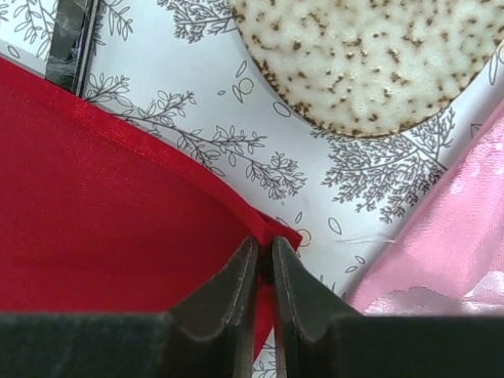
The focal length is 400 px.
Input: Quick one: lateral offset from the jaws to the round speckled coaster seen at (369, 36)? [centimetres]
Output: 3.8 centimetres to the right.
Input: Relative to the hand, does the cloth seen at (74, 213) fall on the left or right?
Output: Left.
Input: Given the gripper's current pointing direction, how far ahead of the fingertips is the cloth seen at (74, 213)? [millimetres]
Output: 15 millimetres.
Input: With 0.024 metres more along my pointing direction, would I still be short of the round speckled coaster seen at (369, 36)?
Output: Yes.
